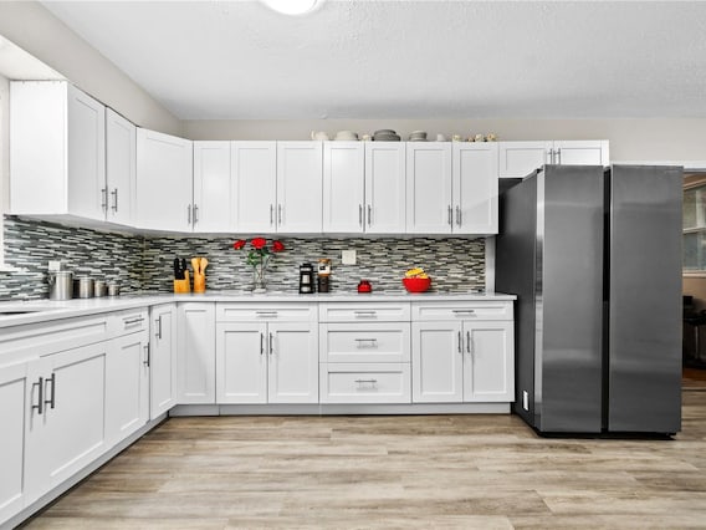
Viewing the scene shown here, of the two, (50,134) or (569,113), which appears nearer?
(50,134)

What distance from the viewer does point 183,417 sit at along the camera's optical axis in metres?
3.65

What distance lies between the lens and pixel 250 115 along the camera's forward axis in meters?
4.32

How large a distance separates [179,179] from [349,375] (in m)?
2.15

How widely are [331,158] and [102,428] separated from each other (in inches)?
102

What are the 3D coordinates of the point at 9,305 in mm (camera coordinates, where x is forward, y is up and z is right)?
(2462, -209, -1777)

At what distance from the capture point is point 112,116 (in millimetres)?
3225

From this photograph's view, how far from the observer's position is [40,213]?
8.81 ft

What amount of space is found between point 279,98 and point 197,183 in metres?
1.00

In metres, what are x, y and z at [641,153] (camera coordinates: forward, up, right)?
(4.36, 1.07, 2.78)

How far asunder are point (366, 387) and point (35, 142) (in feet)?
8.83

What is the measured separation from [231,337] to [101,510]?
1582 millimetres

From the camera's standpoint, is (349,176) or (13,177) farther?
(349,176)

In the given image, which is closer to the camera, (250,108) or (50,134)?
(50,134)

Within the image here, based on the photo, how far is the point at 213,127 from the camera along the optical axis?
14.6 feet

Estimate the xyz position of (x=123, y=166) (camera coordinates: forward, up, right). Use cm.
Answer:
(340, 71, -165)

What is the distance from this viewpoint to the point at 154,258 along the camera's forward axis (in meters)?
4.36

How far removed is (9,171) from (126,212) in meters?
0.81

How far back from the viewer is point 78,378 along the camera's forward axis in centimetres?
233

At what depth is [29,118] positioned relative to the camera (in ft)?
8.81

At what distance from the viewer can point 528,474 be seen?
8.24ft
